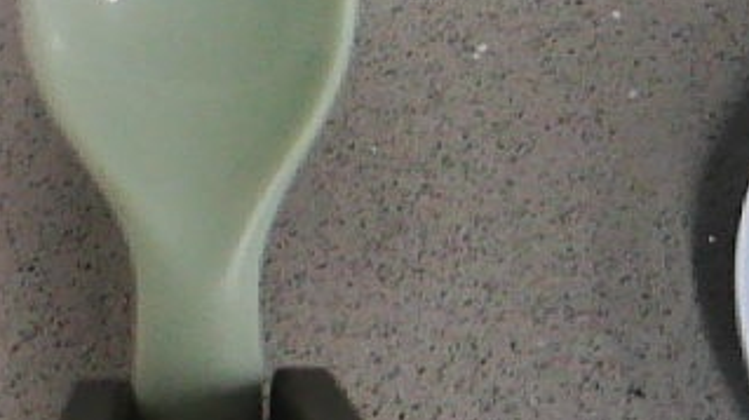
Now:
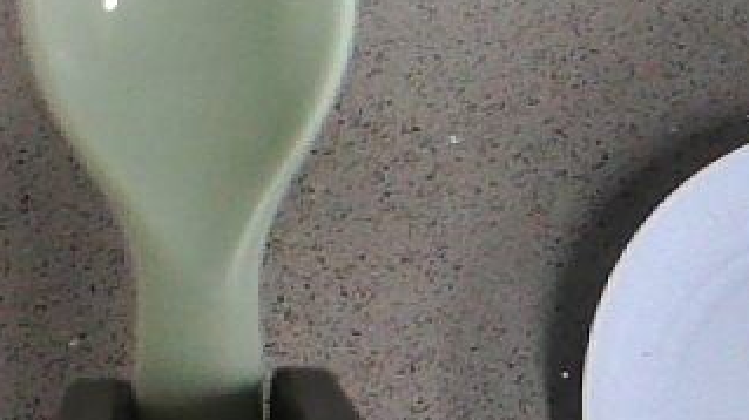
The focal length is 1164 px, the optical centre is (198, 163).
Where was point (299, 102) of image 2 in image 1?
moved
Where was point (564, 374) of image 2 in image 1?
[711, 238]
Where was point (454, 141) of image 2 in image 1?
[616, 17]
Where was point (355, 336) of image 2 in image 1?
[506, 184]
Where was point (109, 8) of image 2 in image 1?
moved
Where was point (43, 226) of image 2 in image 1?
hidden
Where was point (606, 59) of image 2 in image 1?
out of view
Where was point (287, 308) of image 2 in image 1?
[446, 154]
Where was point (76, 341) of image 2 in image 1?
hidden
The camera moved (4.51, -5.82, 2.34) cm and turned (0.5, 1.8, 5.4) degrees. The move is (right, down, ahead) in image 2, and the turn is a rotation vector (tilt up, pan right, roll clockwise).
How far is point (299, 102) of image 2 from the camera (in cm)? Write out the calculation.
Same point in image 1: it moved, so can't triangulate
Estimated depth ≈ 12.2 cm
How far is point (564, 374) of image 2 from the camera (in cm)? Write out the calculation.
Same point in image 1: (711, 238)
Lens distortion: small
Corrected for the turn = (711, 238) rotated by (-0.5, -1.8, -5.4) degrees = (673, 201)
Parallax in y = 201 - 374 = -173 px
Pixels from centre = 201 - 163 = 38 px
Depth = (focal length · move down - pixels from centre · move ahead) / parallax = (1164 · (-5.82) - 38 · 2.34) / (-173) = (-6774.48 - 88.92) / (-173) = -6863.4 / (-173) = 39.7 cm
